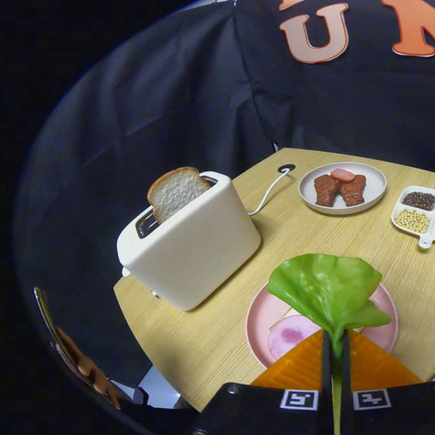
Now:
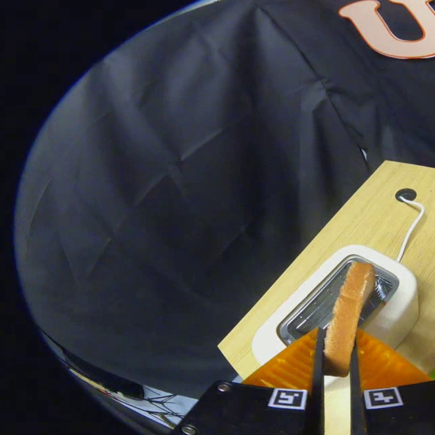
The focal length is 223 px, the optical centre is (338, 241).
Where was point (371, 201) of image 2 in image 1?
[258, 173]
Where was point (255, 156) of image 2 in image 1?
[182, 140]
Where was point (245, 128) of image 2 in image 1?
[179, 116]
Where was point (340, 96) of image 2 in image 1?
[263, 96]
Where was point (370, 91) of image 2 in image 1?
[289, 91]
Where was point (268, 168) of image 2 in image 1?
[189, 152]
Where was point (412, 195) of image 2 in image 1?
[292, 168]
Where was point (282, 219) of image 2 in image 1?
hidden
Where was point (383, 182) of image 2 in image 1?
[273, 161]
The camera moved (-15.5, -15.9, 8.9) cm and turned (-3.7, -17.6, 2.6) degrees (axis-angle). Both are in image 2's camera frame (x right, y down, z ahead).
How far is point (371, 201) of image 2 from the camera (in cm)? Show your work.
In image 1: (258, 173)
Lens distortion: too large to triangulate
Depth by eye ≈ 60.0 cm
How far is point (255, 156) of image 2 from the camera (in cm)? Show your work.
In image 1: (182, 140)
Lens distortion: too large to triangulate
Depth by eye ≈ 77.9 cm
